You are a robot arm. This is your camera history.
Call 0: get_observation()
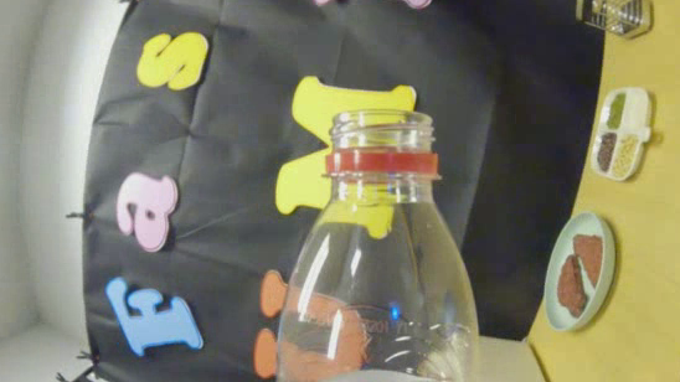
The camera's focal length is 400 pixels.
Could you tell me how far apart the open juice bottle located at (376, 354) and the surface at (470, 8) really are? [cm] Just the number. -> 88.5
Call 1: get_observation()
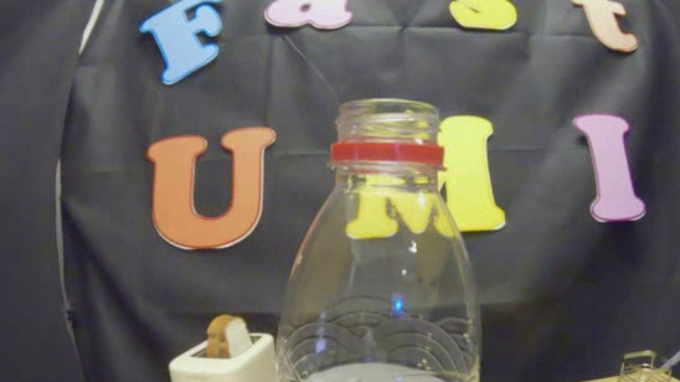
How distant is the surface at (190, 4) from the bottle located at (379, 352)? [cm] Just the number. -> 127.0
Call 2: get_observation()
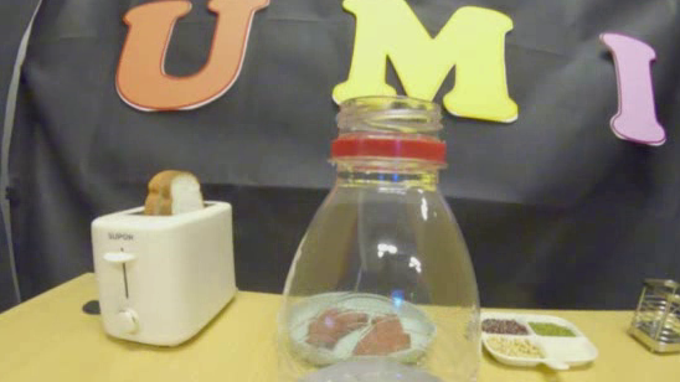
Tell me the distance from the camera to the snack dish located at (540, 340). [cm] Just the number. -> 45.5
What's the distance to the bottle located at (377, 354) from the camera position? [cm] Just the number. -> 8.9
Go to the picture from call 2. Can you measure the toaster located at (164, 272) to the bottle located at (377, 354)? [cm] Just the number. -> 37.6
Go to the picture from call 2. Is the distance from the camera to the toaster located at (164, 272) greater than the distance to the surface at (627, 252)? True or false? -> False.
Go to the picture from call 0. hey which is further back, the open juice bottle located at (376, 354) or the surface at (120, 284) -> surface at (120, 284)
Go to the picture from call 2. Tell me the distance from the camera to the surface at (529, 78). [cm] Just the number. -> 69.7
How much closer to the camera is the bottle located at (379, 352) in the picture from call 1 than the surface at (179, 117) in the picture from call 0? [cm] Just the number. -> 86.7
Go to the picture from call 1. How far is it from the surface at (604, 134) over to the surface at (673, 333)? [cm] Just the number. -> 61.1
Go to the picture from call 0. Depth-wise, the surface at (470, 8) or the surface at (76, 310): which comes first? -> surface at (470, 8)
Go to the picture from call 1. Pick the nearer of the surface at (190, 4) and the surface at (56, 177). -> surface at (56, 177)
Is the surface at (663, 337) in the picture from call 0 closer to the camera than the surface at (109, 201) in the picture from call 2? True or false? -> True.
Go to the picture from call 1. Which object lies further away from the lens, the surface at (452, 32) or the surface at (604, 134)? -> surface at (452, 32)
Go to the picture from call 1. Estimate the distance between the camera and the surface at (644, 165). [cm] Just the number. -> 78.0
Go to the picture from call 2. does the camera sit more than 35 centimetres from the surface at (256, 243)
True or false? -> True.
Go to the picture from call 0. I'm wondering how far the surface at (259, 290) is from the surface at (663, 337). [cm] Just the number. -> 81.3
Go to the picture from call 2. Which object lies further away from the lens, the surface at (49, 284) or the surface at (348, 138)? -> surface at (49, 284)
